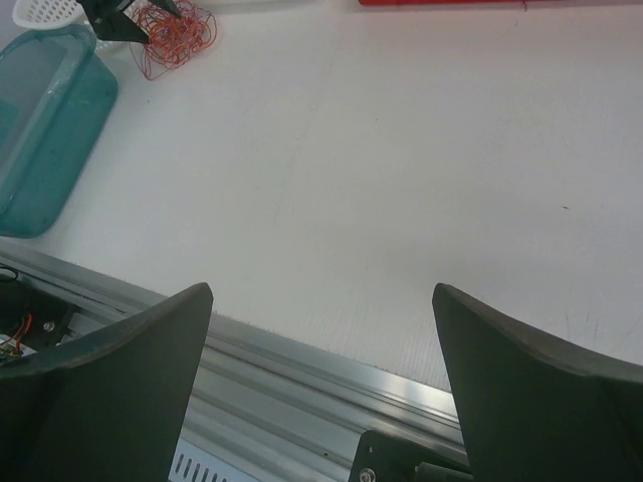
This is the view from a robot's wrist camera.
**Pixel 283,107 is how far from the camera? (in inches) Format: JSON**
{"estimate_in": 20.0}

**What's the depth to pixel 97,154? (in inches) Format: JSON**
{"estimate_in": 24.0}

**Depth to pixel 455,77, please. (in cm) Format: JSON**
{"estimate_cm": 43.6}

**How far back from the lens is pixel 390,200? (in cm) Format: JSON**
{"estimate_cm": 41.0}

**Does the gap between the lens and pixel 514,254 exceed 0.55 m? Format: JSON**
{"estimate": false}

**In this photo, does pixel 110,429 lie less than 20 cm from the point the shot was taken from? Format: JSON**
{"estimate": true}

